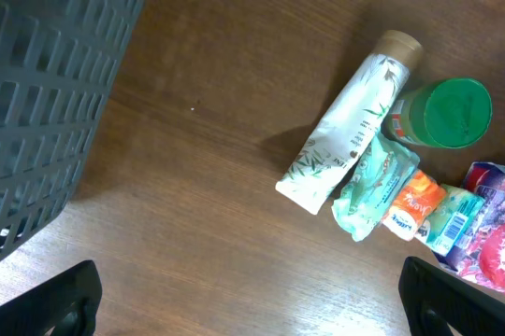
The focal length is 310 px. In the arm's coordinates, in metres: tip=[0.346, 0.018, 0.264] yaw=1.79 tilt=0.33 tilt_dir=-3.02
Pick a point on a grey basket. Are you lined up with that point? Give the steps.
Grey basket: pixel (38, 48)
Spot straight below the gripper: (243, 168)
Error right in the picture ≈ -0.119 m
Error up in the picture ≈ 0.091 m
Picture right, in the arm's axes = (cos(yaw), sin(yaw)) = (cos(1.79), sin(1.79)) = (-0.217, 0.976)
Picture up, in the arm's axes = (-sin(yaw), cos(yaw)) = (-0.976, -0.217)
Move = error right · picture right + error up · picture up = -0.119 · (-0.217, 0.976) + 0.091 · (-0.976, -0.217) = (-0.063, -0.136) m
Goal = tip + move = (0.346, 0.018) + (-0.063, -0.136) = (0.283, -0.118) m
Distance to move = √((-0.063)² + (-0.136)²) = 0.150 m
Lined up (within 0.02 m)? 0.150 ≥ 0.02, so no
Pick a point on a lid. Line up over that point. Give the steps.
Lid: pixel (458, 111)
Spot straight below the gripper: (243, 168)
Error right in the picture ≈ 0.199 m
Error up in the picture ≈ 0.066 m
Picture right, in the arm's axes = (cos(yaw), sin(yaw)) = (cos(1.79), sin(1.79)) = (-0.217, 0.976)
Picture up, in the arm's axes = (-sin(yaw), cos(yaw)) = (-0.976, -0.217)
Move = error right · picture right + error up · picture up = 0.199 · (-0.217, 0.976) + 0.066 · (-0.976, -0.217) = (-0.108, 0.180) m
Goal = tip + move = (0.346, 0.018) + (-0.108, 0.180) = (0.238, 0.198) m
Distance to move = √((-0.108)² + 0.180²) = 0.210 m
Already lined up (within 0.02 m)? 0.210 ≥ 0.02, so no
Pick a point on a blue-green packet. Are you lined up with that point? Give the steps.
Blue-green packet: pixel (387, 164)
Spot straight below the gripper: (243, 168)
Error right in the picture ≈ 0.156 m
Error up in the picture ≈ 0.011 m
Picture right, in the arm's axes = (cos(yaw), sin(yaw)) = (cos(1.79), sin(1.79)) = (-0.217, 0.976)
Picture up, in the arm's axes = (-sin(yaw), cos(yaw)) = (-0.976, -0.217)
Move = error right · picture right + error up · picture up = 0.156 · (-0.217, 0.976) + 0.011 · (-0.976, -0.217) = (-0.045, 0.150) m
Goal = tip + move = (0.346, 0.018) + (-0.045, 0.150) = (0.301, 0.168) m
Distance to move = √((-0.045)² + 0.150²) = 0.157 m
Lined up (within 0.02 m)? 0.157 ≥ 0.02, so no
